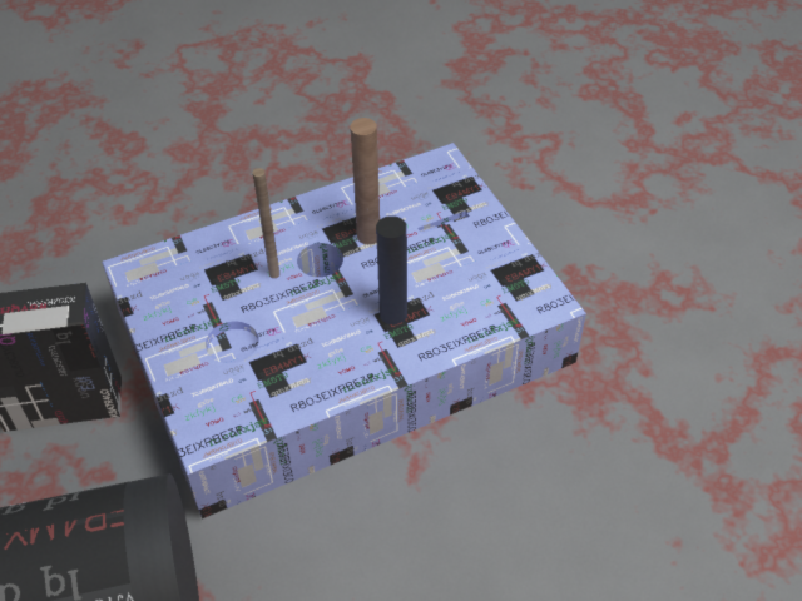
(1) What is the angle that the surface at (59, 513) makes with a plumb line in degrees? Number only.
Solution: 67
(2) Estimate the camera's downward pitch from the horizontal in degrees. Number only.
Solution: 50
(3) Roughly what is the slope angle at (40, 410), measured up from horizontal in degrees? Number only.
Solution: 90
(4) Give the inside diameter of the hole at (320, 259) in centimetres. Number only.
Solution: 2.1
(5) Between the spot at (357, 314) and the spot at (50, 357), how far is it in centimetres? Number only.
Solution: 12.9
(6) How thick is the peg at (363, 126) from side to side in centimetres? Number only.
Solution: 1.1
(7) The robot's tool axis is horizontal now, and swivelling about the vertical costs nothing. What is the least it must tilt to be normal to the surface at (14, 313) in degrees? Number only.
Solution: 90
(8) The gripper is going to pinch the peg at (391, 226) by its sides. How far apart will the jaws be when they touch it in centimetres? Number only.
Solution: 1.2
